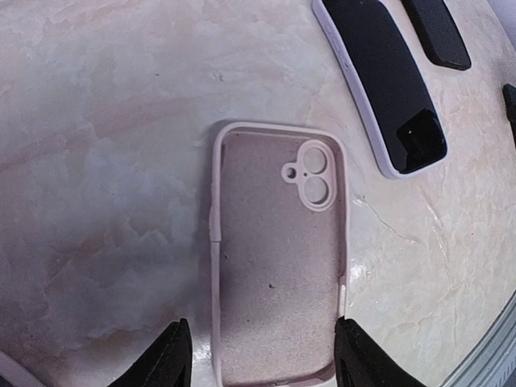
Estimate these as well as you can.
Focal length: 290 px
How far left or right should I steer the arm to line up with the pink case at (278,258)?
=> Right: 10 millimetres
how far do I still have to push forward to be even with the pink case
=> 59 millimetres
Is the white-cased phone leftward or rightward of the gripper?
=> Right
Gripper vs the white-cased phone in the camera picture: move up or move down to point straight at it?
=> Up
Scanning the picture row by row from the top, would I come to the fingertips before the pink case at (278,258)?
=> No
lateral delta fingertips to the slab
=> Right: 173 millimetres
